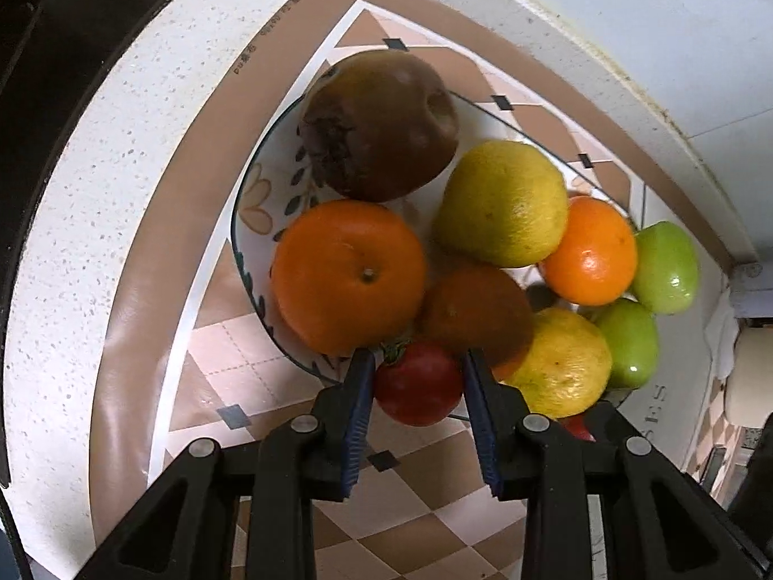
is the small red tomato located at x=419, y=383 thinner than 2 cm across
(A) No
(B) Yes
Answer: A
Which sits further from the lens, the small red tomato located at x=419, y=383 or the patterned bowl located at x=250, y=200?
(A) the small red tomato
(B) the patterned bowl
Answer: B
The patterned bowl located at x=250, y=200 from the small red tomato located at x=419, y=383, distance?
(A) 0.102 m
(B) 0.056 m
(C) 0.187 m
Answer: A
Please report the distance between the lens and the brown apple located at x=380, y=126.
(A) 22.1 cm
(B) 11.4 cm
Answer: B
